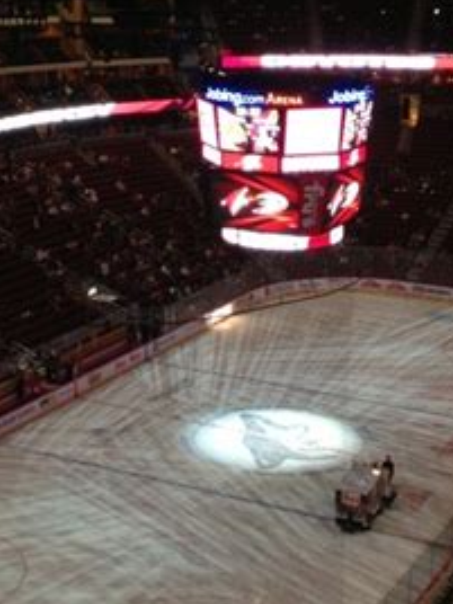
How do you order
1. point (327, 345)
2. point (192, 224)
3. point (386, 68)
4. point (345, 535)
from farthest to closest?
point (386, 68), point (192, 224), point (327, 345), point (345, 535)

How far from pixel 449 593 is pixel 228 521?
5.27m

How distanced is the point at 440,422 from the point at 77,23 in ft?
57.7

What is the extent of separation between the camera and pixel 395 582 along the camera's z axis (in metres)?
24.2

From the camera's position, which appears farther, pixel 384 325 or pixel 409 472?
pixel 384 325

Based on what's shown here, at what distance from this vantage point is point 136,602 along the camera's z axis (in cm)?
2321

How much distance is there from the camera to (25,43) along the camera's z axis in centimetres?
4885

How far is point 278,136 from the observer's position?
25.4 m

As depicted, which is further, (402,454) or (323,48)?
(323,48)

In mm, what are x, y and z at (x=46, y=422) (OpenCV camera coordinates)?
(-4627, 3084, 32886)

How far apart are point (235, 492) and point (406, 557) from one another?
4.47 meters

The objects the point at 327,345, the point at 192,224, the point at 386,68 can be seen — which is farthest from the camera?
the point at 386,68

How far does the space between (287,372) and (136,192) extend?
1400cm

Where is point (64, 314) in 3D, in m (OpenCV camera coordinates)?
(-4.89, 0.37, 38.47)

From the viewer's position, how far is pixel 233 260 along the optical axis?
4490 cm

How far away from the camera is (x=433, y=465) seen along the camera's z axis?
98.2ft

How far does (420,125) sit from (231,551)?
3402 centimetres

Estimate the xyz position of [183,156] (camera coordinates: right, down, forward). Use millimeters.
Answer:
(-1778, -6045, 52801)

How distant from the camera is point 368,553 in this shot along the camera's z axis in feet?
83.6

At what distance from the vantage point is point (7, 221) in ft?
140

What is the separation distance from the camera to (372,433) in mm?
32018

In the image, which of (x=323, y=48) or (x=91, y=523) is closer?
(x=91, y=523)

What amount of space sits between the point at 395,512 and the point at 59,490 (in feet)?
24.0
